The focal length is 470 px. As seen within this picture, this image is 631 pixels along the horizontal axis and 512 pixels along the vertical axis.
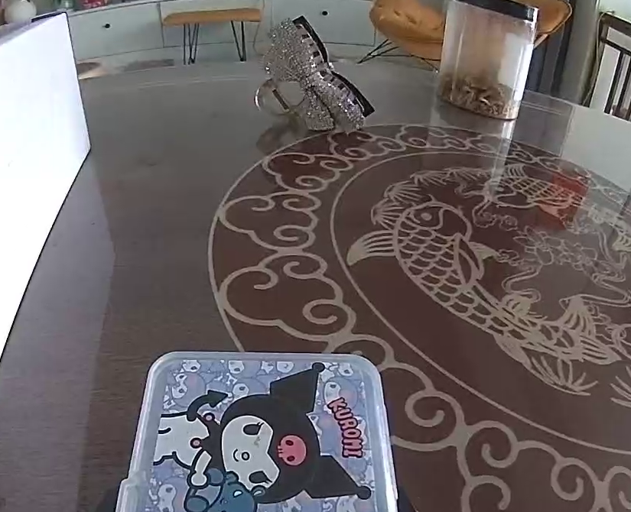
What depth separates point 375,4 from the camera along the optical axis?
1.952 metres

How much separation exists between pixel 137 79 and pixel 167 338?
1.195 feet

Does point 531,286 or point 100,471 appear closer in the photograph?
point 100,471

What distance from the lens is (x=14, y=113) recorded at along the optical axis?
0.164 metres

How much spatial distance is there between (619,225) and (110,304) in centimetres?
31.3

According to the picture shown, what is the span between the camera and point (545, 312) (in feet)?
0.620

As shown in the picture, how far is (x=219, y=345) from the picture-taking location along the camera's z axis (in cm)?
15.6

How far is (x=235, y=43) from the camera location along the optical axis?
2406 mm

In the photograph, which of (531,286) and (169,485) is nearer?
(169,485)

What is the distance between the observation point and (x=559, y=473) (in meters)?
0.126

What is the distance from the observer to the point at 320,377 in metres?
0.116

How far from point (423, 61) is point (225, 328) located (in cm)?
200.9

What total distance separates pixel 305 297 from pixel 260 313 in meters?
0.019

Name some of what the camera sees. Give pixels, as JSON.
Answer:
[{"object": "clear jar", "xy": [487, 52]}, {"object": "glittery silver bag", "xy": [315, 86]}]

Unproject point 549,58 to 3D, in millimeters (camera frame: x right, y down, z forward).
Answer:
(1354, -1212, 2313)

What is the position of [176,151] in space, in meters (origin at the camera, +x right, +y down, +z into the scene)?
(-0.083, -0.068, 0.279)

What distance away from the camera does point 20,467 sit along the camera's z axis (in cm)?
10.9

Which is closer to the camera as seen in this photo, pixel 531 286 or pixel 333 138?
pixel 531 286
